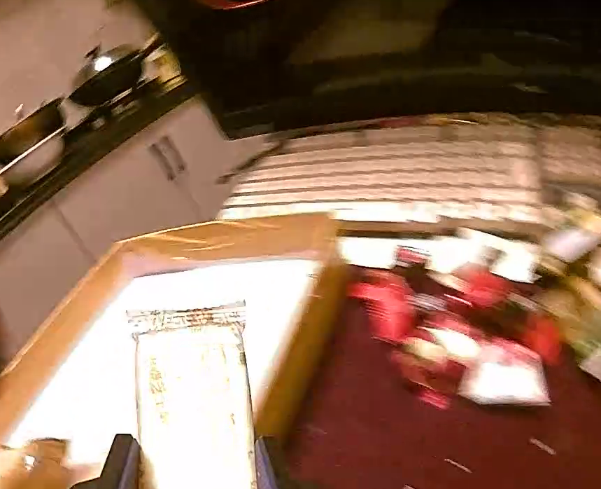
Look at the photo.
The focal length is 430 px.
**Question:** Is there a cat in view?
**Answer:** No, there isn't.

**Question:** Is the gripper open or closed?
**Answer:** Partly open, around an item

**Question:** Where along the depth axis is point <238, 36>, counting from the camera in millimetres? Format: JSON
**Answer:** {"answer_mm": 403}

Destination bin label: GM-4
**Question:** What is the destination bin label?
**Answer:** GM-4

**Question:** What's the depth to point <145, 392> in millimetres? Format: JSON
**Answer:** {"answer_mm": 109}

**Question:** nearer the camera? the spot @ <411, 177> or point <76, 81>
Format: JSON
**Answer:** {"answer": "spot @ <411, 177>"}

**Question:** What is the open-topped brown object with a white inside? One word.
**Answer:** Box

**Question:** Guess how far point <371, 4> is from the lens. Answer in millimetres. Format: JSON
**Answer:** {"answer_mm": 332}

